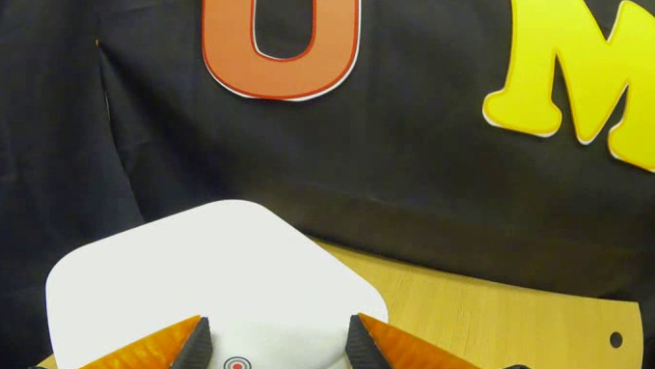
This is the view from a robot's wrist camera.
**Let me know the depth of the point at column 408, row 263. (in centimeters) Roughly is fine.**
58

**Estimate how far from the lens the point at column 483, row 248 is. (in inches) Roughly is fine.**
17

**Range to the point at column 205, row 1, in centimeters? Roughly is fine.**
40

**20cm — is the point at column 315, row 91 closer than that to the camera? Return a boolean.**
False

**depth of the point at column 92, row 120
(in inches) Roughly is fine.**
21

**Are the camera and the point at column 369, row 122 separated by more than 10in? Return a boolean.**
True

